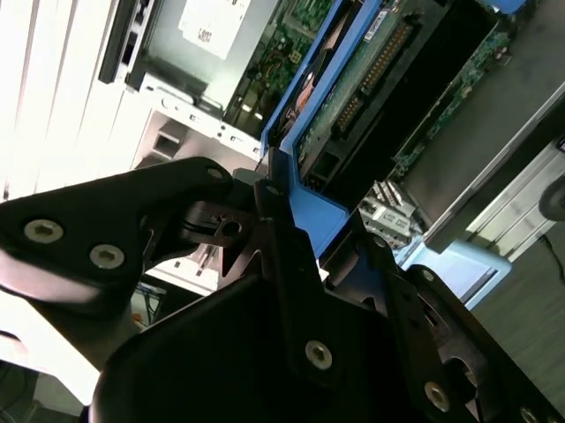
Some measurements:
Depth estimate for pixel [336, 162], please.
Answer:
5.2 in
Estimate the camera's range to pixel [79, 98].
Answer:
17.9 in
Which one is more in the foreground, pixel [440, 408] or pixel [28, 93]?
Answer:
pixel [440, 408]
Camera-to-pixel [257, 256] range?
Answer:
3.7 in
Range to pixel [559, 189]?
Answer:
20.0 in
